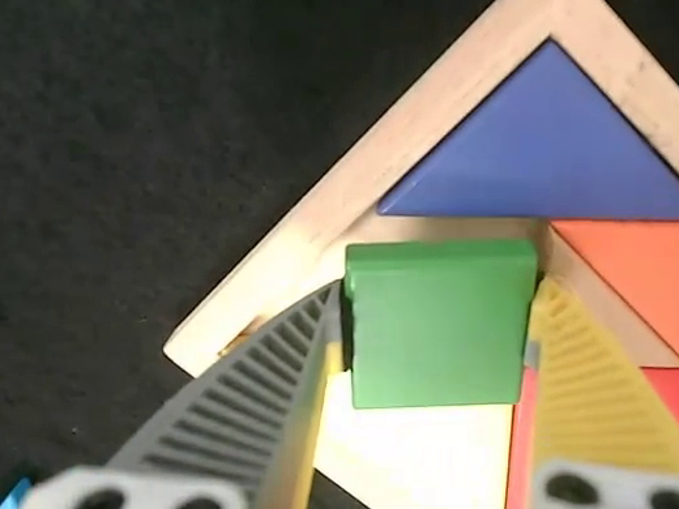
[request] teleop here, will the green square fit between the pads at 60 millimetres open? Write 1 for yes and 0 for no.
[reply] 1
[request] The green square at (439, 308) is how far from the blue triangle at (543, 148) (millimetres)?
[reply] Roughly 37 millimetres.
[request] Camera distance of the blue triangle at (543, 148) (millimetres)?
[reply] Depth: 115 millimetres.
